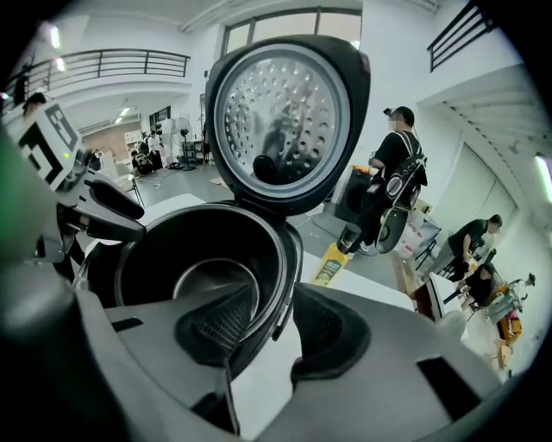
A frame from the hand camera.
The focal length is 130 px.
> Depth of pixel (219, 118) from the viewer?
196 mm
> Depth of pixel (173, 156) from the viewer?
3179 mm
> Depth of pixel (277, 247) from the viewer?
188 mm
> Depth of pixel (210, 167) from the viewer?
3267 mm
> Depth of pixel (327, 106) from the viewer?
118 mm
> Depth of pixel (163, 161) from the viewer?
3010 mm
